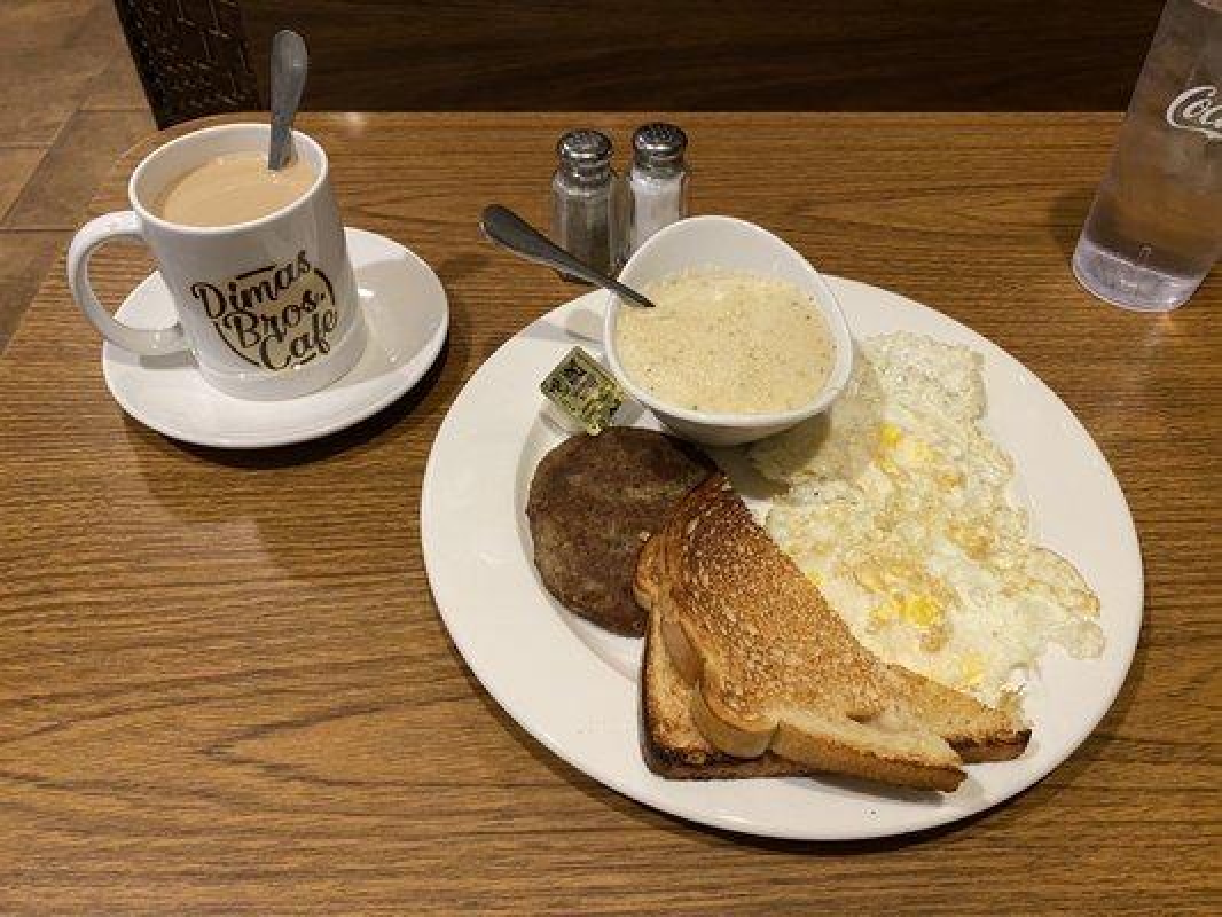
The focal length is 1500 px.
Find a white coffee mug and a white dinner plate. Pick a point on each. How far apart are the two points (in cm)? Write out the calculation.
White coffee mug: pixel (239, 276), depth ≈ 60.6 cm
White dinner plate: pixel (601, 663), depth ≈ 56.6 cm
Difference in the image plane ≈ 21.1 cm
Depth difference = 60.6 - 56.6 = 4.0 cm
Total distance = √(difference in the image plane² + depth difference²) = √(21.1² + 4.0²) = 21.5 cm
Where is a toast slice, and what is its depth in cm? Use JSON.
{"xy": [782, 668], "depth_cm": 57.1}
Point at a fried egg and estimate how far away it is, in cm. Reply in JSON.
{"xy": [925, 526], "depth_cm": 61.9}
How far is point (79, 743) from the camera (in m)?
0.556
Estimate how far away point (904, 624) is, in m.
0.584
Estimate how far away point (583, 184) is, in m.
0.729
